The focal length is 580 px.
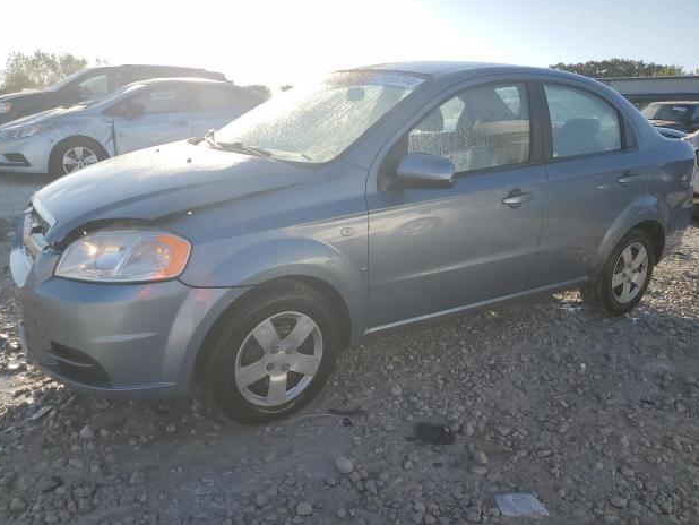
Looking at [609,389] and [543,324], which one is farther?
[543,324]

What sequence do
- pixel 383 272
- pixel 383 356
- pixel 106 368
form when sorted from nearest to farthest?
1. pixel 106 368
2. pixel 383 272
3. pixel 383 356

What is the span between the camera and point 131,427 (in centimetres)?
273

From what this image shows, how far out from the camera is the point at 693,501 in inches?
95.7

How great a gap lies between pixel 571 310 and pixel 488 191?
162cm

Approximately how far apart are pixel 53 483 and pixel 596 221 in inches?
131

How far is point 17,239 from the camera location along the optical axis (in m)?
3.05

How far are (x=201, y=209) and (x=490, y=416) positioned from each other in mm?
1751

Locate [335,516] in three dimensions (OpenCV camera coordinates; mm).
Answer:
(-55, 980, 2246)

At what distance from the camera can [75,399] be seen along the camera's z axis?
9.55ft

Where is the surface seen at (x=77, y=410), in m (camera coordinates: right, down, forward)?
(-1.32, 0.72, 2.83)

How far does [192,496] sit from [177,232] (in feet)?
3.49

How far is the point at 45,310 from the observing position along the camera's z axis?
7.99 ft

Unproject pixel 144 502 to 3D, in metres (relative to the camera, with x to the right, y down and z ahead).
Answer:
(-0.80, 0.94, 2.27)

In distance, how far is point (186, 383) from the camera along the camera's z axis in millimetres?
2517

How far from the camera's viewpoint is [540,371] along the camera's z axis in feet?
11.3

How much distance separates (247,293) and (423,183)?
1022 millimetres

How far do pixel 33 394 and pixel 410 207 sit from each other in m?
2.14

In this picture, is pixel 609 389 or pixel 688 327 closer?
pixel 609 389

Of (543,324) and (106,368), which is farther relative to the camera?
(543,324)

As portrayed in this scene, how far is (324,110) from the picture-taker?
132 inches

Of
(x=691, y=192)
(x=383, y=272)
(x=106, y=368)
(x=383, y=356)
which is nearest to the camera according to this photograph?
(x=106, y=368)

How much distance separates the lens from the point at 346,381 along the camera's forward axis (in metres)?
3.23
